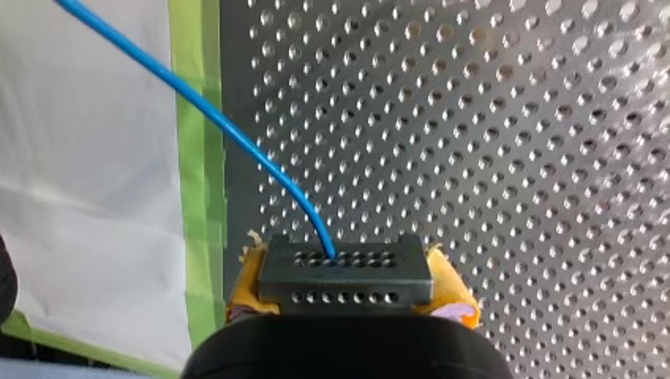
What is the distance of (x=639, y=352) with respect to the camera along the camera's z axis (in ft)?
1.212

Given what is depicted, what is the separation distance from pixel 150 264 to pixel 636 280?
422 mm

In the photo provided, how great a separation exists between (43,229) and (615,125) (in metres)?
0.546

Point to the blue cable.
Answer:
(239,138)

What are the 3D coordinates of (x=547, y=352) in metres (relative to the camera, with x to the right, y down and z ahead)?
(0.172, 0.122, 0.390)

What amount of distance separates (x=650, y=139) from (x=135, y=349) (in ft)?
1.786

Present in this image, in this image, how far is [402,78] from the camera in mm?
319

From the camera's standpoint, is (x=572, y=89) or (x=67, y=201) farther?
(x=67, y=201)

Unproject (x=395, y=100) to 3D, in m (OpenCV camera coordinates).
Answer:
(0.040, -0.071, 0.327)

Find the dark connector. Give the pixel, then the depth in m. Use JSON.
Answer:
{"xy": [345, 267], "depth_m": 0.116}

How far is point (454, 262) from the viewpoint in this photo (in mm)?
377

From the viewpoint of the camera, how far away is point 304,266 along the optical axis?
4.62 inches

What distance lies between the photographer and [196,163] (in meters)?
0.400

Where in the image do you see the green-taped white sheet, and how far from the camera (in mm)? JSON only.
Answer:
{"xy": [87, 196], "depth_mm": 467}

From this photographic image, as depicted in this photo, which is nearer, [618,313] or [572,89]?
[572,89]

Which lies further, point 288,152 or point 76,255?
point 76,255

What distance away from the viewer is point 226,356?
0.078 metres

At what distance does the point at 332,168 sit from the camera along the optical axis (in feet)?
1.200

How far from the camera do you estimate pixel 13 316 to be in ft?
1.983

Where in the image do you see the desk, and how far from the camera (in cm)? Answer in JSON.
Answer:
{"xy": [490, 142], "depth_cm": 32.3}

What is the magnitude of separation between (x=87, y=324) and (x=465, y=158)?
477 millimetres
